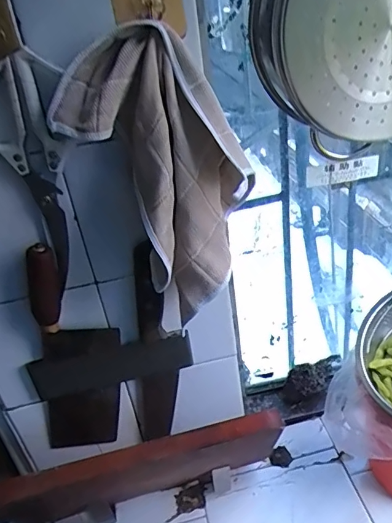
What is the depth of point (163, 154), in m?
0.43
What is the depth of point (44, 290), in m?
0.56
